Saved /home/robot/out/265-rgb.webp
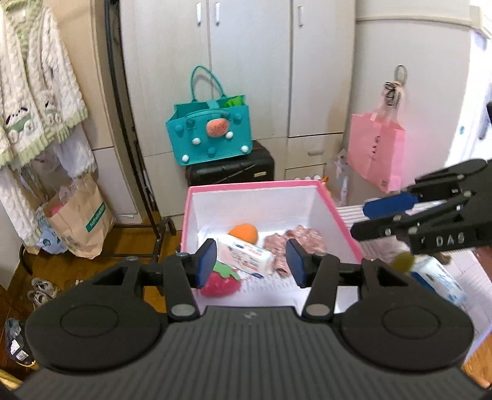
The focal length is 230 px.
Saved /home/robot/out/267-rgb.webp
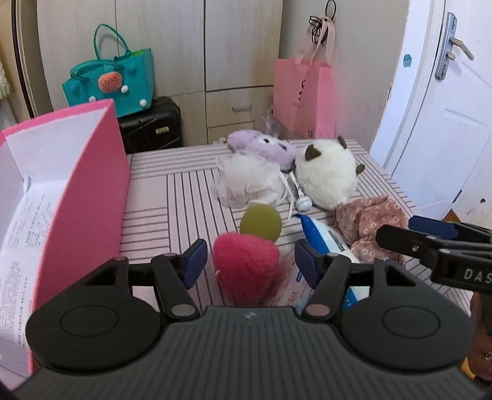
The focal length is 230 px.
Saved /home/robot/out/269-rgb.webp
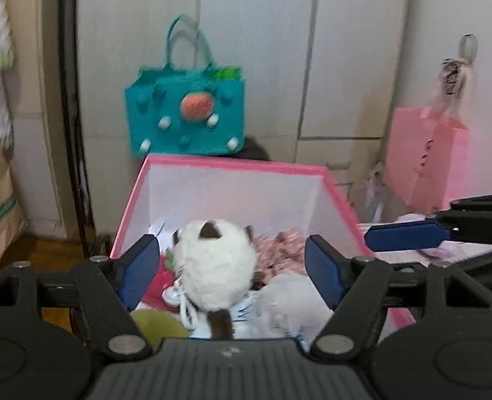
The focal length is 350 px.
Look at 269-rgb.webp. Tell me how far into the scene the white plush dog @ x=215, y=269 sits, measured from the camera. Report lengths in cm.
29.5cm or so.

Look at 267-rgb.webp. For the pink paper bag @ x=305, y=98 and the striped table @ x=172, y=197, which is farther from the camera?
The pink paper bag is farther.

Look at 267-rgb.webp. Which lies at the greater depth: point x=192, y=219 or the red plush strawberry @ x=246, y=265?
Point x=192, y=219, by depth.

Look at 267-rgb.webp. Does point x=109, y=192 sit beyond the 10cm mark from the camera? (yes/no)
Yes.

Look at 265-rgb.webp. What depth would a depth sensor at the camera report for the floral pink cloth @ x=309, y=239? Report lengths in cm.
About 34.5cm.

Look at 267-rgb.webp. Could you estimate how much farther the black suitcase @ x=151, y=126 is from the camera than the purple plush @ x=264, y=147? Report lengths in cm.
About 44.9cm further away.

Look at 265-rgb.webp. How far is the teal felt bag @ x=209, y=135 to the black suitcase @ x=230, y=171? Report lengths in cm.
Looks like 16.5cm.

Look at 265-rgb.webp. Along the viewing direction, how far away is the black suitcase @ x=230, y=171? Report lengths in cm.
About 87.2cm.

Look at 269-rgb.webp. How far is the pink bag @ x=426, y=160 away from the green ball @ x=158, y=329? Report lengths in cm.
About 87.3cm.

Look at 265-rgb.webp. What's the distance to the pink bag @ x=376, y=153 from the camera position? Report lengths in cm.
The pink bag @ x=376, y=153 sits about 83.2cm away.

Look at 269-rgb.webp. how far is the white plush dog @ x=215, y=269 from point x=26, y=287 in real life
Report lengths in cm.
They're about 22.1cm apart.

